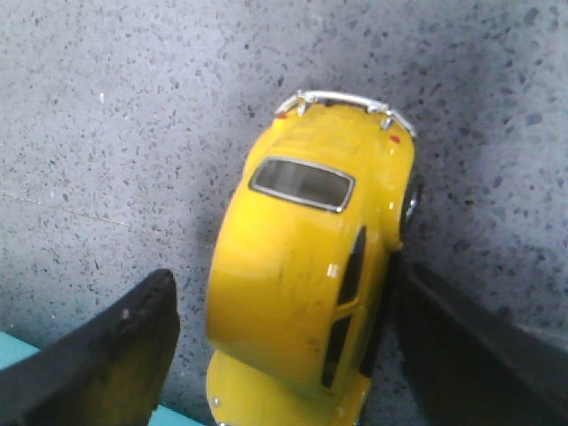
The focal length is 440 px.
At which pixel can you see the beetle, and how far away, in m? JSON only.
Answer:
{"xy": [303, 266], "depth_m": 0.100}

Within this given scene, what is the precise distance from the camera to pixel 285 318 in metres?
0.103

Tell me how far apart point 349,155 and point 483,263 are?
0.159ft

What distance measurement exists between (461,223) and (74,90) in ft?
0.528

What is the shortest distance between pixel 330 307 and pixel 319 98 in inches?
2.41

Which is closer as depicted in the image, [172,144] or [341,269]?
[341,269]

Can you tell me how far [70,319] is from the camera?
20.1cm

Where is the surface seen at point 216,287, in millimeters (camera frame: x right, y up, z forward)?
(-17, -23, 110)

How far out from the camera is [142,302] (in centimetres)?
9.2

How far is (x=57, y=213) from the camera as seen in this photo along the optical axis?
19.8 centimetres

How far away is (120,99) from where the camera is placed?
175mm

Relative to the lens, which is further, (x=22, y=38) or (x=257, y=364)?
(x=22, y=38)

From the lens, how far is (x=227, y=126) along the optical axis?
153 millimetres

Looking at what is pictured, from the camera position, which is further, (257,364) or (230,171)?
(230,171)

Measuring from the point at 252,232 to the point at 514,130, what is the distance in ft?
0.235

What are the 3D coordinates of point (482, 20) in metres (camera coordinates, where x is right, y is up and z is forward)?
(0.051, 0.045, 0.114)

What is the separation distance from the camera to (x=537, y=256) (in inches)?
4.45

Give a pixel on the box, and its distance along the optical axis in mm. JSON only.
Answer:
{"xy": [14, 348], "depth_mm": 202}

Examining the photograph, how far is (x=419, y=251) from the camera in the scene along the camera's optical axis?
126 millimetres
